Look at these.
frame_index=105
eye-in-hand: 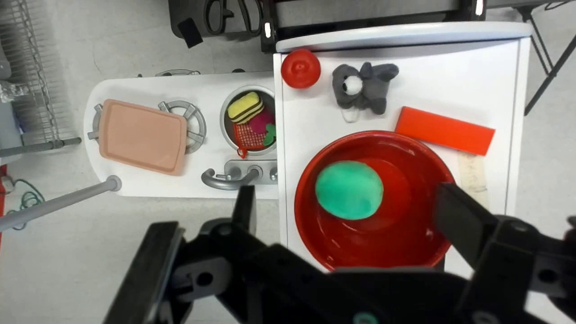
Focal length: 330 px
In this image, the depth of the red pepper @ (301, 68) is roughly 12.8 in.
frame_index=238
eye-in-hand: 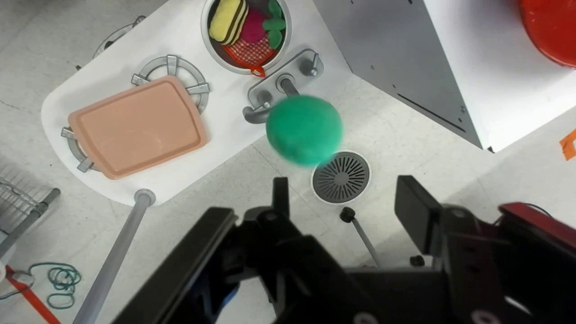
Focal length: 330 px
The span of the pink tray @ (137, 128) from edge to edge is 5.9 in.
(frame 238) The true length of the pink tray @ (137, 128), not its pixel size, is 9.0 in.
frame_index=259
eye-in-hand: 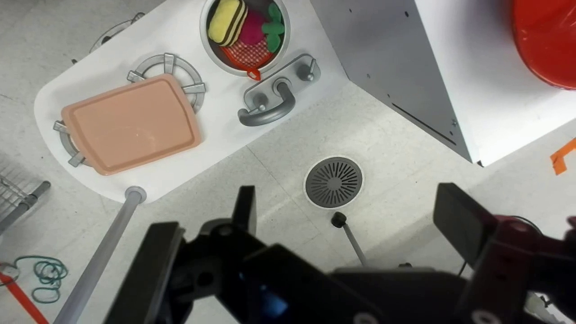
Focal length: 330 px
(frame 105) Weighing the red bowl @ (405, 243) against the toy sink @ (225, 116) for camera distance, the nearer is the red bowl.
